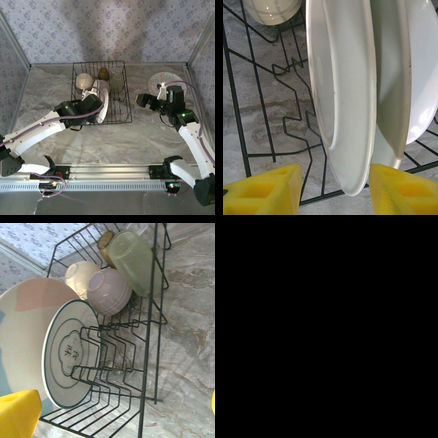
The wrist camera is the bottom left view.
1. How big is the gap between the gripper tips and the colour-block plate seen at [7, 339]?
The gap from the gripper tips to the colour-block plate seen at [7, 339] is around 0.231 m.
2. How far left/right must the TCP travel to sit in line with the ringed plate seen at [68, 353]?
The left/right gap between the gripper fingers and the ringed plate seen at [68, 353] measures 0.104 m to the left.
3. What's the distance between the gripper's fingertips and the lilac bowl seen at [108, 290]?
The distance separating the lilac bowl seen at [108, 290] from the fingertips is 0.299 m.
